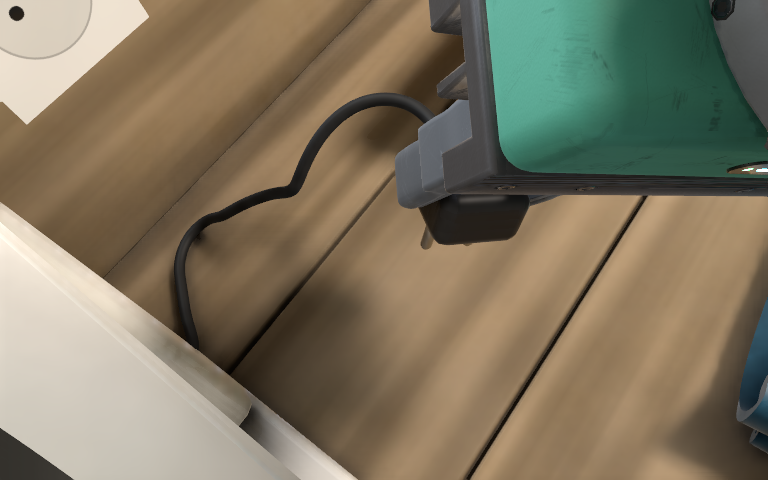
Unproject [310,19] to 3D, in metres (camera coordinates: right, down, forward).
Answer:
(-0.048, -0.143, 0.383)

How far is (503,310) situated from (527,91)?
201 mm

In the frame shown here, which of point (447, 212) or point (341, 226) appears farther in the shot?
point (341, 226)

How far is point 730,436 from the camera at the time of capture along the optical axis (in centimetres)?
24.0

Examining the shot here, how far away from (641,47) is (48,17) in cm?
25.7

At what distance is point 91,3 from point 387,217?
0.573 ft

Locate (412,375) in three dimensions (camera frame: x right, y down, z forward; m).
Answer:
(0.013, 0.064, 0.279)

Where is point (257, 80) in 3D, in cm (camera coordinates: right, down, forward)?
(-7.9, -10.0, 37.0)

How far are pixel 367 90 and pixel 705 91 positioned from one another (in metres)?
0.303

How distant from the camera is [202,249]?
341 mm

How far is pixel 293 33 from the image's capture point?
0.376 metres

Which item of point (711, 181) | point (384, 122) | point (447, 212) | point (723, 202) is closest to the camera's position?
point (711, 181)

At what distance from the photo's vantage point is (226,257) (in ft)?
1.098

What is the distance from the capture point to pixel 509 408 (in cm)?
26.7

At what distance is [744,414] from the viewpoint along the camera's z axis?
0.223 m

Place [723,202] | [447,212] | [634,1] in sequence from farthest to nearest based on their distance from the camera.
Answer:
[723,202] → [447,212] → [634,1]

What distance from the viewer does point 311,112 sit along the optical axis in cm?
38.0

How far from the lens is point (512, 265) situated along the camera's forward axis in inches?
11.72

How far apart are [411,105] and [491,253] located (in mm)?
91

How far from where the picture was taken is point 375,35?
40.5cm

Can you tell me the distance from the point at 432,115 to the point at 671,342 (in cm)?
14.7

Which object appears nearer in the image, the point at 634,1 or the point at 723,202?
the point at 634,1

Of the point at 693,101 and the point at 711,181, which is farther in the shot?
the point at 711,181
